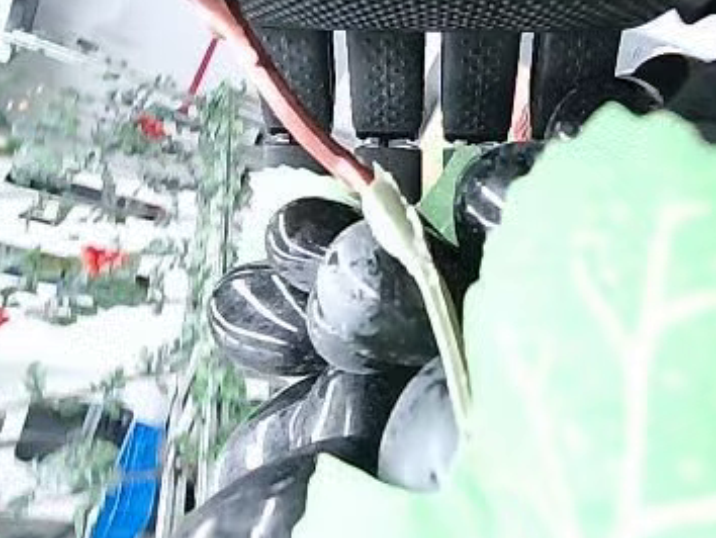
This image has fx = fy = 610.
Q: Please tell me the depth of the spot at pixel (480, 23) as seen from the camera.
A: That's 0.076 metres.
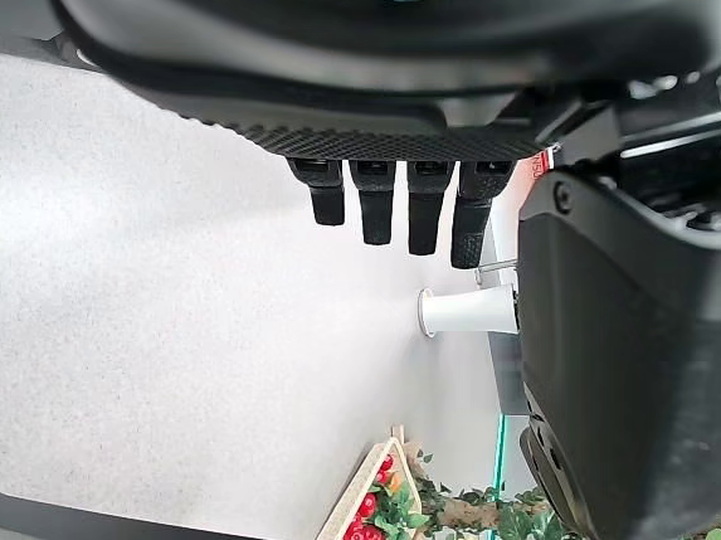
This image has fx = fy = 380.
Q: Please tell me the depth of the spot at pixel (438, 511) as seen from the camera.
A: That's 1.199 metres.
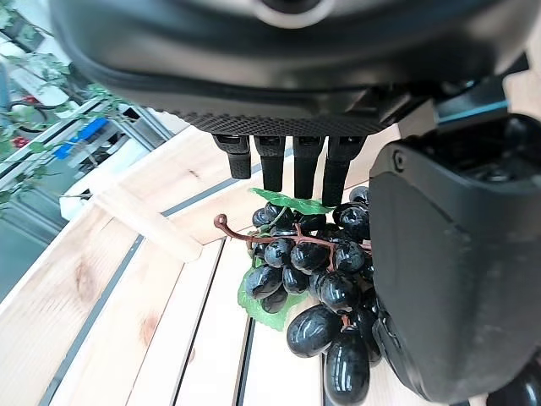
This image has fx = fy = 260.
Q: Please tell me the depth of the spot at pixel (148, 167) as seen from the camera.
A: That's 0.297 metres.
